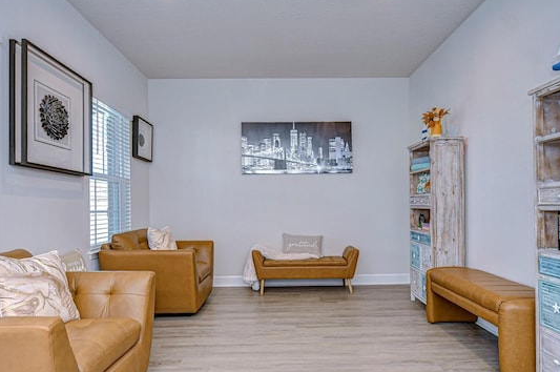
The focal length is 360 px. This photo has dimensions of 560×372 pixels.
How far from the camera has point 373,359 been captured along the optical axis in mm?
2631

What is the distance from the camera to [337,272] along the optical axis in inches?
176

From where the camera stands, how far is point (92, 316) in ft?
7.43

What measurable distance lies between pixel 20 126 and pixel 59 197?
72cm

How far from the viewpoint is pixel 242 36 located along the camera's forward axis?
3802 millimetres

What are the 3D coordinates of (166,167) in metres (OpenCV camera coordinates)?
(-1.61, -0.26, 5.14)

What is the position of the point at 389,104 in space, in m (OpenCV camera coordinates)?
(1.56, -1.16, 5.17)

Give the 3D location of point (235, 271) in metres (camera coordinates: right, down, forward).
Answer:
(-0.62, 1.21, 5.05)

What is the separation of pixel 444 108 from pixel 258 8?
7.52 ft

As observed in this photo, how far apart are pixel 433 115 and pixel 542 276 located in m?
2.15

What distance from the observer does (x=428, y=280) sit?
3.35m

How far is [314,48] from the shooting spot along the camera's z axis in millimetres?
4123

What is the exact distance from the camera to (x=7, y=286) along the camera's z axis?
185 centimetres

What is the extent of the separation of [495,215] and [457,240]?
0.51 meters

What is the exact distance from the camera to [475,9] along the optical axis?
335cm

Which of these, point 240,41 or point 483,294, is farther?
point 240,41

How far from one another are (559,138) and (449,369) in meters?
1.65

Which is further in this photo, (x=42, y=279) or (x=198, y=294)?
(x=198, y=294)

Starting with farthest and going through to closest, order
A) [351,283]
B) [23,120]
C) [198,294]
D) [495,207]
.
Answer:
1. [351,283]
2. [198,294]
3. [495,207]
4. [23,120]

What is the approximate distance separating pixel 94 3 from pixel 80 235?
2054 millimetres

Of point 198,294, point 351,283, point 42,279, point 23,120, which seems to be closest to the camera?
point 42,279

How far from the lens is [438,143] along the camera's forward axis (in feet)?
11.8

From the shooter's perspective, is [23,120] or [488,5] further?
[488,5]
